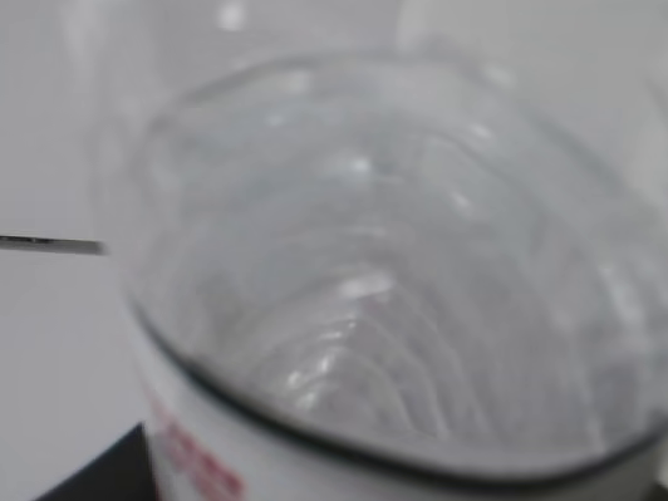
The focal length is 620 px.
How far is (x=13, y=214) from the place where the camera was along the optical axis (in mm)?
327

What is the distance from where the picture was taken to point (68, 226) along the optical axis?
13.10 inches

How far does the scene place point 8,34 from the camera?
30.9 centimetres

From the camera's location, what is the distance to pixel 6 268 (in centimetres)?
33.2

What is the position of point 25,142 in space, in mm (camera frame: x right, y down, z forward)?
(-157, -55, 321)

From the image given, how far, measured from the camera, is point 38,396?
0.350m

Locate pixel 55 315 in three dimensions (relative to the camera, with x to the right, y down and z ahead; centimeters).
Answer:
(-15.0, 3.5, 34.4)

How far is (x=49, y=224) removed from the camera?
1.090 ft

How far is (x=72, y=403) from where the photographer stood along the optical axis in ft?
1.160

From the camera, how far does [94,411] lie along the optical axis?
0.354 metres

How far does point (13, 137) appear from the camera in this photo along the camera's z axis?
0.319 metres
